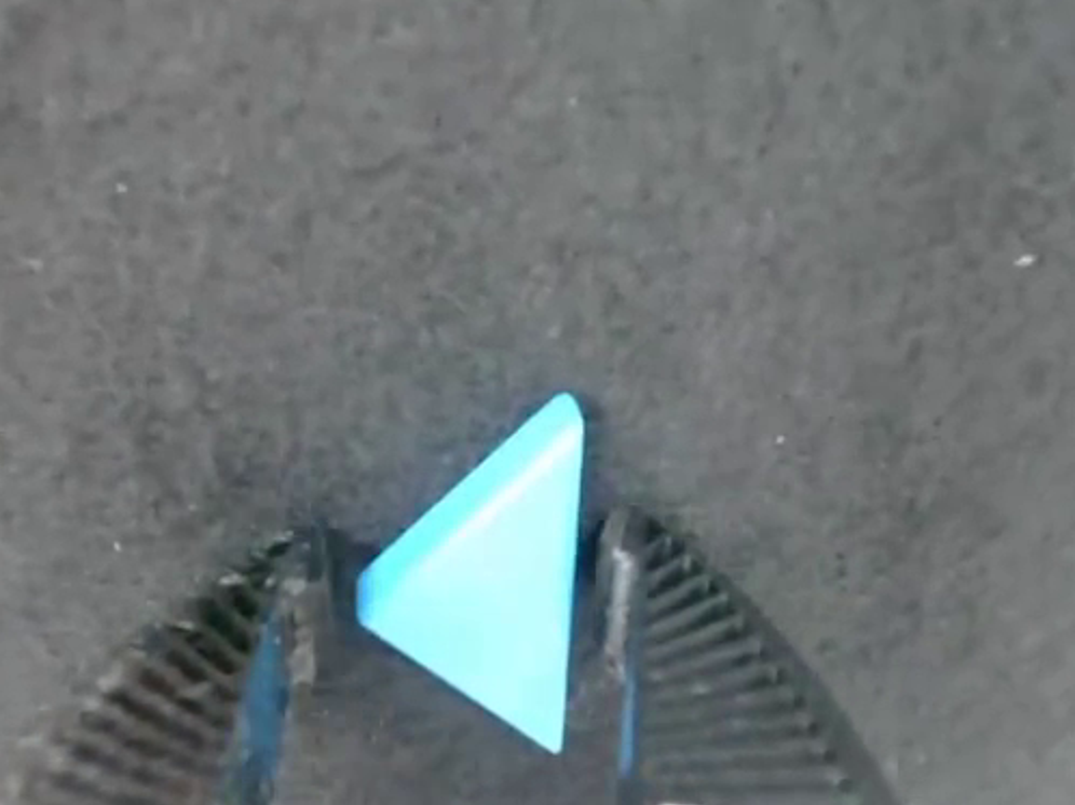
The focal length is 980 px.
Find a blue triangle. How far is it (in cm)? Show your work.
Pixel: (484, 575)
Edge pixels: (376, 558), (574, 574)
Apparent size = sqrt((574 - 376)**2 + (574 - 558)**2) = 199 px
Real size ~ 2.4 cm
Distance = focal length * real size / apparent size = 980 * 2.4 / 199 = 11.8 cm
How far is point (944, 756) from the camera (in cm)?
15.4
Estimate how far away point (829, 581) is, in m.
0.134
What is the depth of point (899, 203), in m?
0.110
